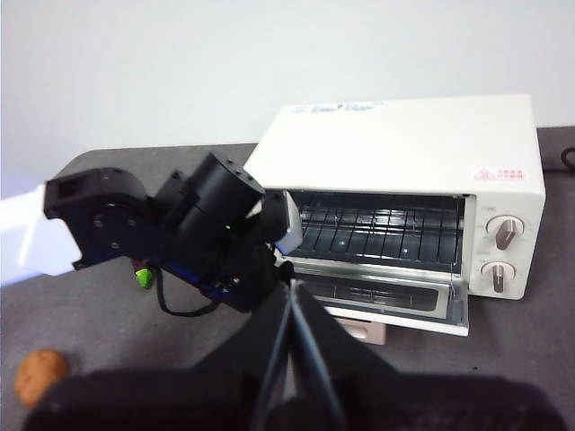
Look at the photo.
| lateral correction for the oven | right |
| jaw tips to the oven forward along the gripper's axis | 41.0 centimetres |
